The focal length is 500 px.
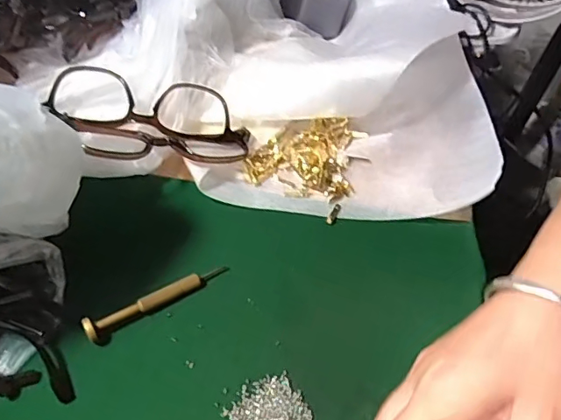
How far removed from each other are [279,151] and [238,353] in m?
0.17

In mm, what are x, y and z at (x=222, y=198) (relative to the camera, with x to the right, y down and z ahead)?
(-43, -9, 370)

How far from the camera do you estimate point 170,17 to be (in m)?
0.40

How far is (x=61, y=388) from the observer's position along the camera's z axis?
0.28 metres

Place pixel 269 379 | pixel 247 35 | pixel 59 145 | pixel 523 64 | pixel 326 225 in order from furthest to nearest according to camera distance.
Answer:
pixel 523 64 > pixel 247 35 > pixel 326 225 > pixel 269 379 > pixel 59 145

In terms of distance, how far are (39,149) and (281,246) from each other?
16.6 cm

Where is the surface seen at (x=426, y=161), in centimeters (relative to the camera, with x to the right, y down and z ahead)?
(11.5, -3.8, 39.4)

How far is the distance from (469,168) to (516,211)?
1.745ft

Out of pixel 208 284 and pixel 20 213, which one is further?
pixel 208 284

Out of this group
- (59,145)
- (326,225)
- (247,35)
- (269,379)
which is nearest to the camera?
(59,145)

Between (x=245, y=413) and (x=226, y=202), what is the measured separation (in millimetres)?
151

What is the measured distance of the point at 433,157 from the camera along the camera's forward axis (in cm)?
39.6

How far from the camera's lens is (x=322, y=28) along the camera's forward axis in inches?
19.49

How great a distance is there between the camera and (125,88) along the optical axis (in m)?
0.38

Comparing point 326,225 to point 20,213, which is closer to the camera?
point 20,213

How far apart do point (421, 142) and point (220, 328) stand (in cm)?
22.1

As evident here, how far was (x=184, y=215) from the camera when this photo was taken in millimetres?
364

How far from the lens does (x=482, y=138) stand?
0.39 metres

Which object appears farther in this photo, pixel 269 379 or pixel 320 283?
pixel 320 283

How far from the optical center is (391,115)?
42.4cm

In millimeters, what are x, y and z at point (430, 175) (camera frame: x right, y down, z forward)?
(115, -27, 384)

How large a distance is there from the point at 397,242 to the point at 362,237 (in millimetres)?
25

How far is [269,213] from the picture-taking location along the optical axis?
1.209ft
